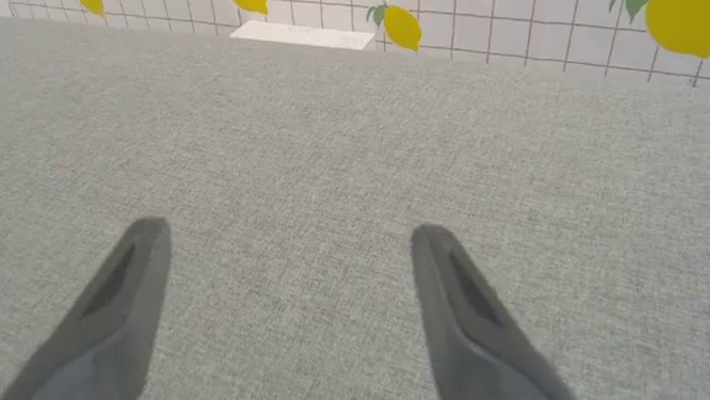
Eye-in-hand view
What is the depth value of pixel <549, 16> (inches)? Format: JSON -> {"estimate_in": 31.0}
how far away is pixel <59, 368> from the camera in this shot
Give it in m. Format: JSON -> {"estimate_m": 0.074}
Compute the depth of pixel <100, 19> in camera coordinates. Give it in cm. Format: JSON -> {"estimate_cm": 107.1}
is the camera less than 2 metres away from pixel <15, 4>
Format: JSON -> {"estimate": true}
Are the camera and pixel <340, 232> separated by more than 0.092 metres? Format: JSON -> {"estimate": true}
